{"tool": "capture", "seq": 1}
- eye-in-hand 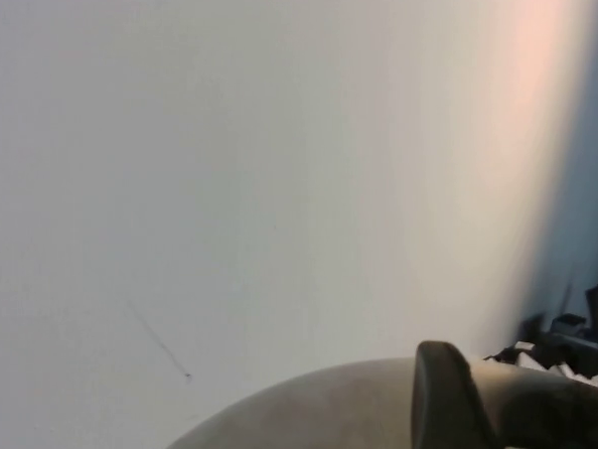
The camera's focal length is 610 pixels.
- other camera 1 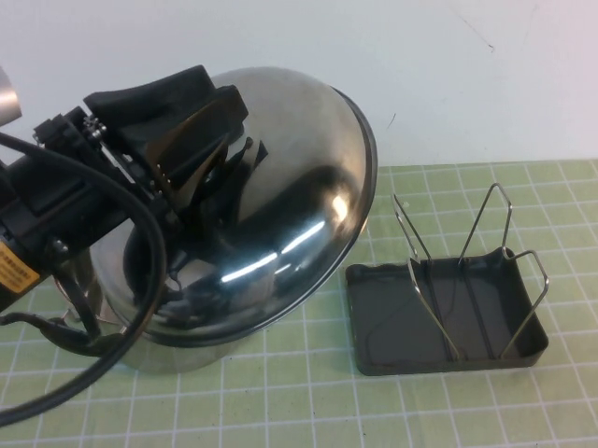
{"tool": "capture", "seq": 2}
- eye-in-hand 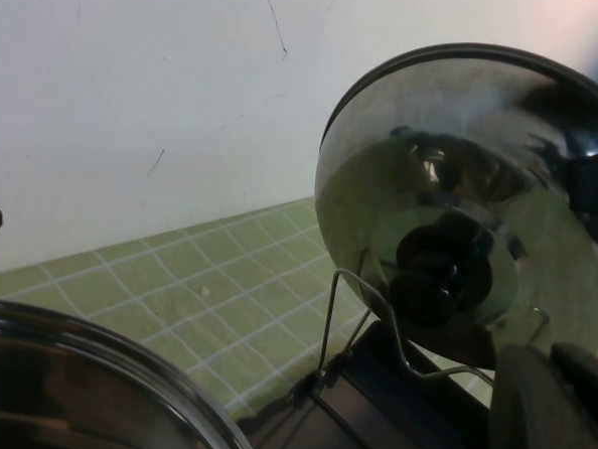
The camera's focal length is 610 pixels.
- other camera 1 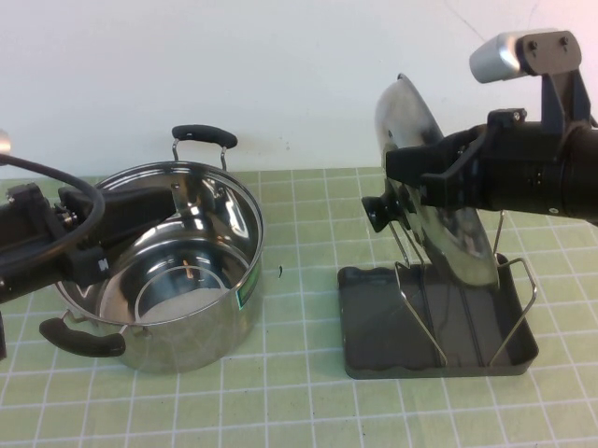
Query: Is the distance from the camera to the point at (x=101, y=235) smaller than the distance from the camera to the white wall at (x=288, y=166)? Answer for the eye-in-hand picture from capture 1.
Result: Yes.
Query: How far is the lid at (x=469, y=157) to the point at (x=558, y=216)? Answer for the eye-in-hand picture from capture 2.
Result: ~5.0 cm.
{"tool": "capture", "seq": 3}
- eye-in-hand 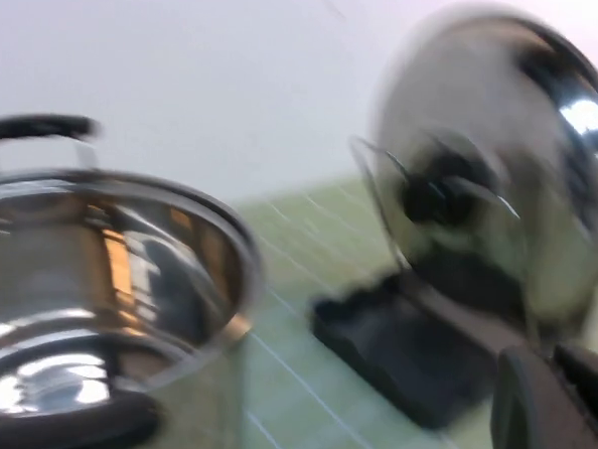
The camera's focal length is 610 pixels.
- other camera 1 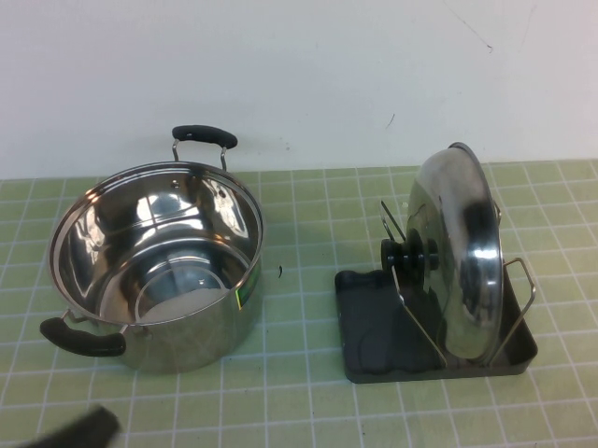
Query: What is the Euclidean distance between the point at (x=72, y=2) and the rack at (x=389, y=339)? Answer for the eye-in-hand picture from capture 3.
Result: ~38.4 cm.
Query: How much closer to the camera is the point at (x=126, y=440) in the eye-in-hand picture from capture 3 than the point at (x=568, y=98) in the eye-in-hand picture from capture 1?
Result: 96.7 cm.
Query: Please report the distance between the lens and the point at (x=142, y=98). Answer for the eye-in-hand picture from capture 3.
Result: ~58.8 cm.
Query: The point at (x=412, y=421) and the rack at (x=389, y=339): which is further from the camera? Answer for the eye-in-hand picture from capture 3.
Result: The rack at (x=389, y=339).
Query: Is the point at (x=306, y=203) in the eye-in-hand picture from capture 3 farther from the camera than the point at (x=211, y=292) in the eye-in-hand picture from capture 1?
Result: Yes.
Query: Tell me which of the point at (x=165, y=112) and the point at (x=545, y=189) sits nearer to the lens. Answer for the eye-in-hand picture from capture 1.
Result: The point at (x=165, y=112).
